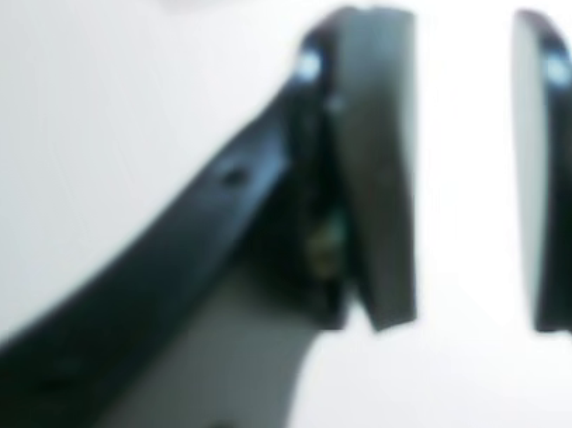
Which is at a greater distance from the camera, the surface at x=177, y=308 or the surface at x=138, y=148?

The surface at x=138, y=148

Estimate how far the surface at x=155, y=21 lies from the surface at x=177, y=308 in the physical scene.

320 mm

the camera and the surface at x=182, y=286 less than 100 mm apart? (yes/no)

Yes

